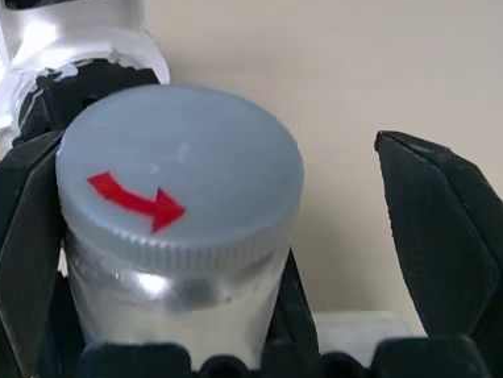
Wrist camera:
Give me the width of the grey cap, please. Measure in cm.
4.7 cm

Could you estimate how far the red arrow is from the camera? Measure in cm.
9.4 cm

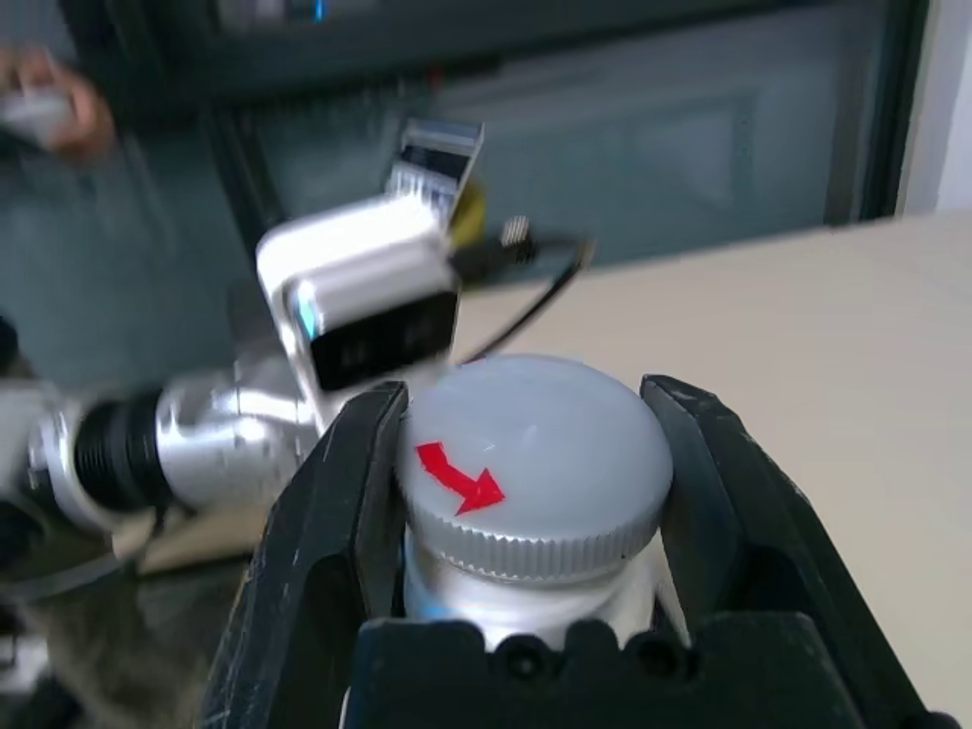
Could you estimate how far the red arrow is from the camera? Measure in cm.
9.5 cm

